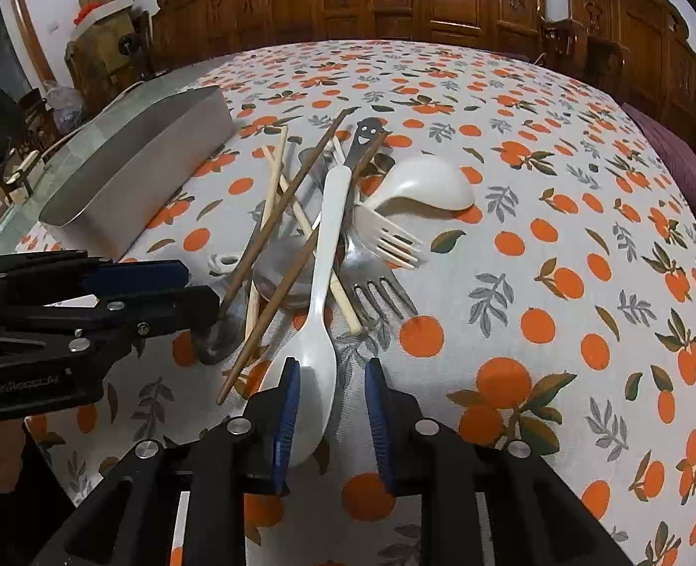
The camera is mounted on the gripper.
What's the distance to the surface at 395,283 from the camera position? About 153 mm.
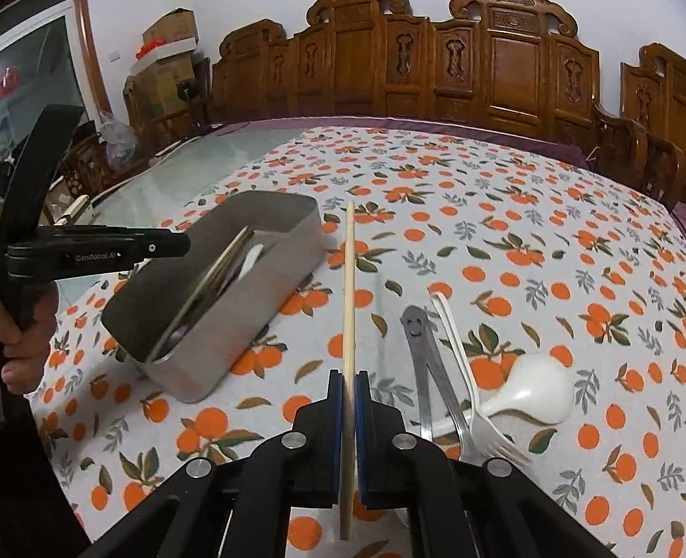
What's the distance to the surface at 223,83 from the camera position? About 1552 mm.
